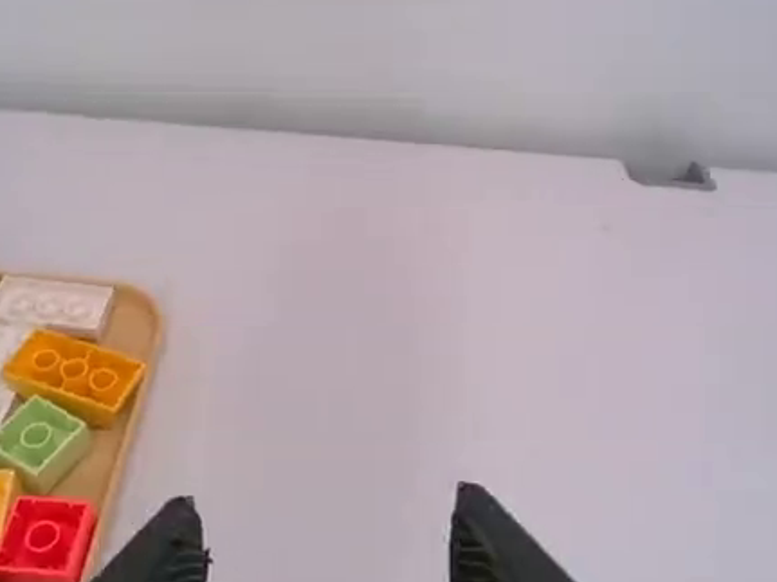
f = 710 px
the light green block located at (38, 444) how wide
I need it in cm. 3.7 cm
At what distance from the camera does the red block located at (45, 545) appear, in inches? 11.4 in
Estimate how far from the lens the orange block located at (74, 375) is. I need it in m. 0.356 m
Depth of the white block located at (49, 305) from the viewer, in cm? 39.5 cm
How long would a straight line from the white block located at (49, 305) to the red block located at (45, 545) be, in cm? 14.6 cm
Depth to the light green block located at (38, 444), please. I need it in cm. 31.8 cm
